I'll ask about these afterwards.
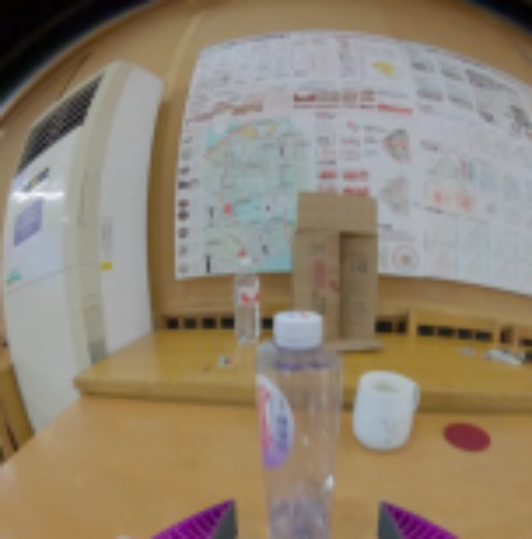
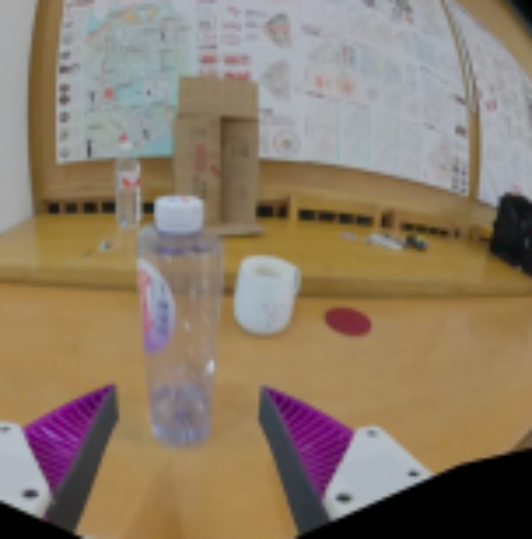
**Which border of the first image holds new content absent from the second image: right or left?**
left

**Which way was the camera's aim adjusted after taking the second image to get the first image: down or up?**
up

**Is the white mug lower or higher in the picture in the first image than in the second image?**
lower

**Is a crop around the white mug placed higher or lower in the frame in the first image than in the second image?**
lower

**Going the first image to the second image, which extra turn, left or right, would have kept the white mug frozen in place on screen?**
left

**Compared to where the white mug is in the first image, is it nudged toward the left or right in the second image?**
left

